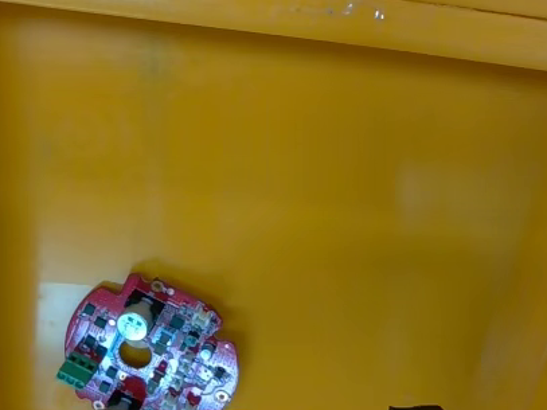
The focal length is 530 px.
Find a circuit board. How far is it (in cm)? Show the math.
Position in the image: (149, 369)
Endpoints: (70, 320), (235, 389)
Apparent span = sqrt((235 - 70)^2 + (389 - 320)^2) = 179 px
Physical span: about 9.1 cm
Distance = focal length * physical span / apparent span = 530 * 9.1 / 179 = 26.9 cm
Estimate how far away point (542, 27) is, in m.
0.163
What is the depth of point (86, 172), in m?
0.242
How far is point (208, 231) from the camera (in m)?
0.255
